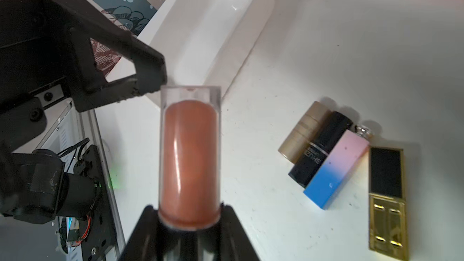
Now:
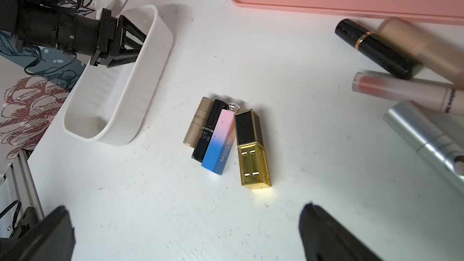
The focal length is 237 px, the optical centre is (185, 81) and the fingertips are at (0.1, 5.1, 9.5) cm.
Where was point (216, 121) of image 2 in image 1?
[334, 143]
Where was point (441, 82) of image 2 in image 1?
out of view
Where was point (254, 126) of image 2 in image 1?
[401, 176]
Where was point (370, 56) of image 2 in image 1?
out of view
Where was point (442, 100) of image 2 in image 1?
out of view
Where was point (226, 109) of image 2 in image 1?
[352, 131]
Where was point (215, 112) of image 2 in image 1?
[333, 128]
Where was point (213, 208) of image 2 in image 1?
[307, 245]
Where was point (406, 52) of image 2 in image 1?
out of view
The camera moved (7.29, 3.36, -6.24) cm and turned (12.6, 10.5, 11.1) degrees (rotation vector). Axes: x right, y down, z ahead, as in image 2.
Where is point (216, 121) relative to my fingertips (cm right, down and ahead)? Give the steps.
Same point in image 1: (334, 143)
Lens distortion: small
Corrected for the turn = (334, 143) rotated by (-12.6, -10.5, -11.1) degrees = (300, 167)
Parallax in x = 300 − 216 = 84 px
Pixels from centre = 300 − 185 = 115 px
Depth = (focal length × move right − pixels from centre × move ahead) ÷ parallax = (237 × 7.29 − 115 × (-6.24)) ÷ 84 = (1727.73 − (-717.6)) ÷ 84 = 2445.33 ÷ 84 = 29.1 cm
Right of the camera ≈ 3.8 cm
Down from the camera ≈ 4.6 cm
Offset = (right, down, depth) − fingertips = (3.8, 4.6, 29.1) − (0.1, 5.1, 9.5) = (3.7, -0.5, 19.6) cm
Between the fingers? no
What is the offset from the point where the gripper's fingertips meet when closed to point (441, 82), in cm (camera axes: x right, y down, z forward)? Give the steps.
Same point in image 1: out of view, so can't triangulate
Estimated depth ≈ 20.0 cm
Right of the camera = (x − centre x) × depth ÷ focal length = (441 − 185) × 20.0 ÷ 237 = 21.6 cm
Down from the camera = (y − centre y) × depth ÷ focal length = (82 − 81) × 20.0 ÷ 237 = 0.1 cm
Offset = (right, down, depth) − fingertips = (21.6, 0.1, 20.0) − (0.1, 5.1, 9.5) = (21.5, -5.0, 10.5) cm
Between the fingers? no
